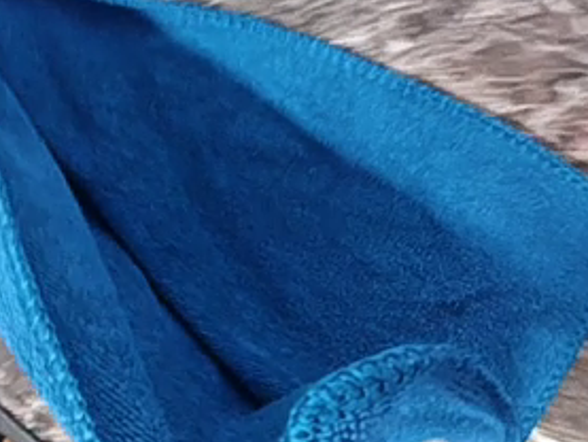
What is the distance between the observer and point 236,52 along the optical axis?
0.25 meters

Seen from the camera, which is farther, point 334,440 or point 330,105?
point 330,105

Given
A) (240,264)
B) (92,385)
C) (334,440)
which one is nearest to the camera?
(334,440)

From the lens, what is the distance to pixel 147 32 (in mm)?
252

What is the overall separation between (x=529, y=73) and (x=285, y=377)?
0.13 metres

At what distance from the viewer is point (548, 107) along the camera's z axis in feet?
0.77

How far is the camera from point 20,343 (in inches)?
9.97

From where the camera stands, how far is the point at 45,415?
26.7 cm

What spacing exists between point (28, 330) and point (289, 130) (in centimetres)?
11.5

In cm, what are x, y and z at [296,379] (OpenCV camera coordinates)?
(0.1, 5.5, 24.9)

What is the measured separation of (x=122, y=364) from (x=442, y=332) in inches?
4.25

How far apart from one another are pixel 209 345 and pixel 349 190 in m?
0.07

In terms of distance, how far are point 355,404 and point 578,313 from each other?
0.15 metres

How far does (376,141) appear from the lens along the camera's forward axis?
9.45 inches

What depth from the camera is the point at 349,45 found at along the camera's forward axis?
0.799 ft

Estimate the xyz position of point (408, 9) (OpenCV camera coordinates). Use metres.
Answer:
(0.039, -0.072, 0.240)

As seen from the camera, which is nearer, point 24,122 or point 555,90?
point 555,90

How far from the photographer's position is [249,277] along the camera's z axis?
0.830ft

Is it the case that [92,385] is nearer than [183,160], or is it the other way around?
[92,385]

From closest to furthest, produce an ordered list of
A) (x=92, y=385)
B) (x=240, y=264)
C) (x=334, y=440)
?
(x=334, y=440)
(x=92, y=385)
(x=240, y=264)

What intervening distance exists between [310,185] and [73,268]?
8.8cm

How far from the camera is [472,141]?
23.6cm

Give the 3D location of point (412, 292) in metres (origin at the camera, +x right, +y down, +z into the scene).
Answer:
(0.040, 0.024, 0.242)
